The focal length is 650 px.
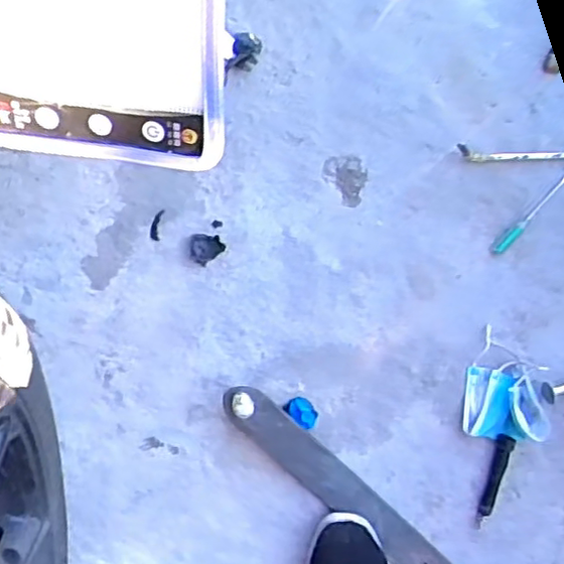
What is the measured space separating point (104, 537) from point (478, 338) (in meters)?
0.502

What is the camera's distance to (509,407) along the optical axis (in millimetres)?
754

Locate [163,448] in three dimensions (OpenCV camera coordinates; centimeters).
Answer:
(-13.8, 19.4, 75.0)

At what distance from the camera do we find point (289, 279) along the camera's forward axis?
29.81 inches

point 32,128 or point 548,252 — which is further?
point 548,252

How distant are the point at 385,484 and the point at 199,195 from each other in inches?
16.00

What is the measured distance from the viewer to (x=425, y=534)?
2.566 ft

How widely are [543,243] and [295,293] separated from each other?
1.027 ft

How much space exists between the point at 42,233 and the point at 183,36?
1.301ft

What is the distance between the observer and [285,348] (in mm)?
754

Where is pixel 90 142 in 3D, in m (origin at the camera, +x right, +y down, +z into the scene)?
(-0.126, -0.091, 0.425)

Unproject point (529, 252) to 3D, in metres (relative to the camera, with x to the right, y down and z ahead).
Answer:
(0.302, -0.036, 0.786)

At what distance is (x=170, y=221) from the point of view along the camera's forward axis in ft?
2.445

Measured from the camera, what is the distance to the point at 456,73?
778mm

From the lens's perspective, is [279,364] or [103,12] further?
[279,364]

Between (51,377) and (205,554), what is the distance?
0.274 m

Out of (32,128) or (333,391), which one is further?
(333,391)

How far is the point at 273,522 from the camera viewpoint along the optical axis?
769 mm

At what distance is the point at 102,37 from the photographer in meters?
0.413

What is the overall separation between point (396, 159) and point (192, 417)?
1.271ft

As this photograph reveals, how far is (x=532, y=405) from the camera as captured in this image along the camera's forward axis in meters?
0.763
